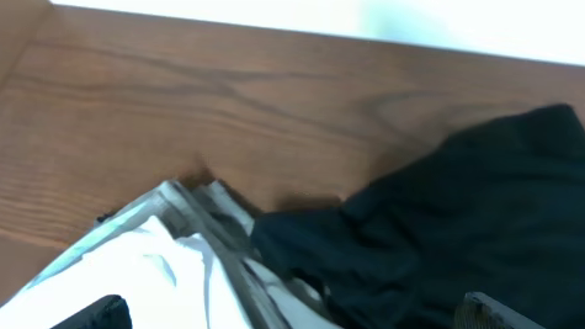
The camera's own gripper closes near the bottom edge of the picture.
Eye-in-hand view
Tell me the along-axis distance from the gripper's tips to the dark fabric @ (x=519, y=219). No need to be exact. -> 27 centimetres
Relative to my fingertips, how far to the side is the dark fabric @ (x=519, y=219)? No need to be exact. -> 23 centimetres right
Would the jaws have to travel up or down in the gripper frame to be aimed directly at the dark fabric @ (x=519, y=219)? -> down
